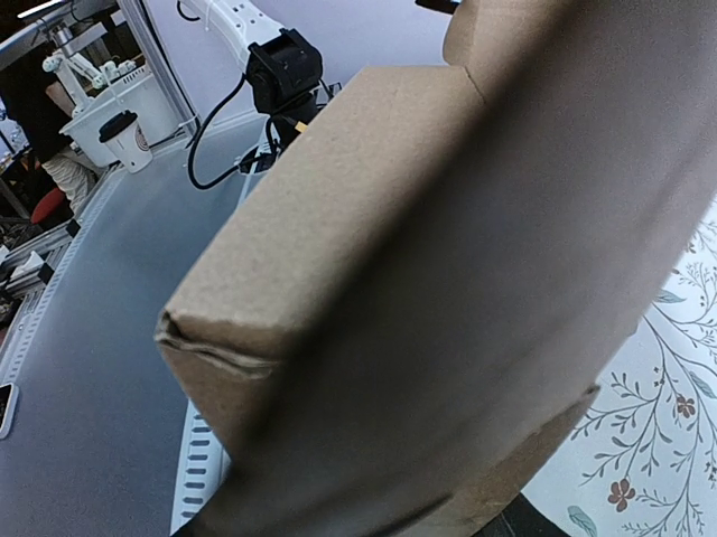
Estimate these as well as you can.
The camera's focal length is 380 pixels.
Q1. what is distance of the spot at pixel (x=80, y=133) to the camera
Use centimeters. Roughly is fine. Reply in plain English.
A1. Roughly 65 centimetres.

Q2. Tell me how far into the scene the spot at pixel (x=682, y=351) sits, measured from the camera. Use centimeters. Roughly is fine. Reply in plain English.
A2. Close to 19 centimetres.

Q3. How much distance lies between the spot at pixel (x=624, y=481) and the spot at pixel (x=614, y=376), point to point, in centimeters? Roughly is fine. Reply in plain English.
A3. 7 centimetres or so.

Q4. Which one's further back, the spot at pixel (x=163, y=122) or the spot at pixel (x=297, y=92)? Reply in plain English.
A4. The spot at pixel (x=163, y=122) sits farther back.

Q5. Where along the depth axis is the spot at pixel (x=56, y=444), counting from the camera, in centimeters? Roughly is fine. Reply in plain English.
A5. About 27 centimetres from the camera.

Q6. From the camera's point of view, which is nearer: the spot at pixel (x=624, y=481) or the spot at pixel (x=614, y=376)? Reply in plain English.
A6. That's the spot at pixel (x=624, y=481).

